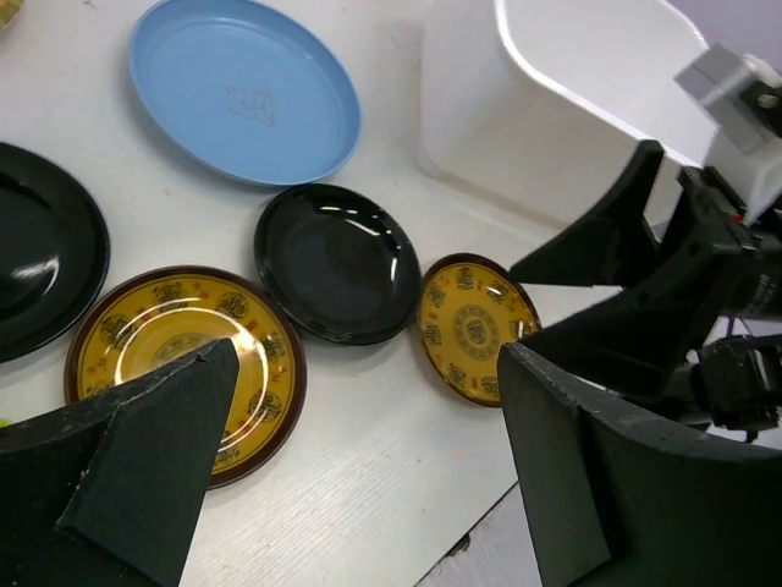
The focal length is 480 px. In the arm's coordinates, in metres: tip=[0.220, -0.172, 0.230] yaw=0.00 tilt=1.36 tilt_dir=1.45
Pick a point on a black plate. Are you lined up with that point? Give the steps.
Black plate: at (336, 262)
Where the gripper would land if lowered straight down: (218, 445)
Gap right in the picture ≈ 0.073 m
Gap up in the picture ≈ 0.156 m
Picture right, in the arm's axes = (cos(yaw), sin(yaw)) = (cos(0.00), sin(0.00)) = (1.000, 0.000)
Picture up, in the arm's axes = (-sin(yaw), cos(yaw)) = (0.000, 1.000)
Move = gap right × picture right + gap up × picture up = 0.073 × (1.000, 0.000) + 0.156 × (0.000, 1.000) = (0.073, 0.156) m
New position = tip + move = (0.220, -0.172) + (0.073, 0.156) = (0.293, -0.016) m
Length of the move = √(0.073² + 0.156²) = 0.172 m
Lined up (within 0.02 m)? 0.172 ≥ 0.02, so no
